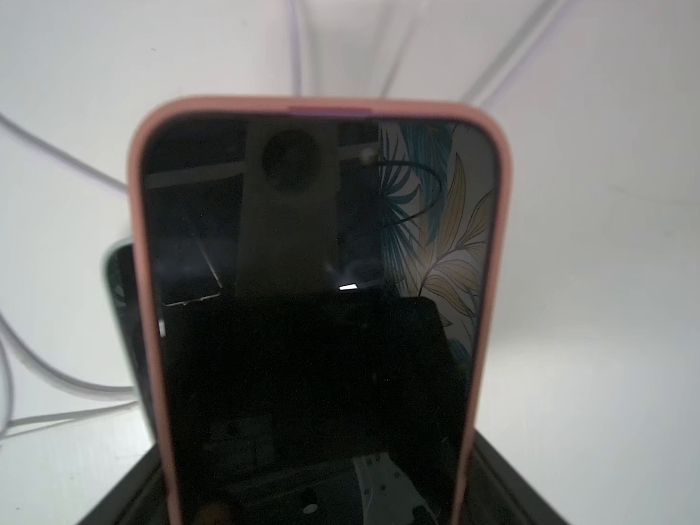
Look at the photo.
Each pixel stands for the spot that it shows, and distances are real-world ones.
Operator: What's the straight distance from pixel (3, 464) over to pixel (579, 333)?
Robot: 28.2 cm.
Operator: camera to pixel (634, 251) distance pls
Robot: 14.5 cm.
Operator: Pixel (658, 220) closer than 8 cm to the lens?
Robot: No.
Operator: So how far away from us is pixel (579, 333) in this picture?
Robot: 14.8 cm.
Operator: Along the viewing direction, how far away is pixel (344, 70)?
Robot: 13.2 cm.
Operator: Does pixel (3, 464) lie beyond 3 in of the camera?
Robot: Yes.
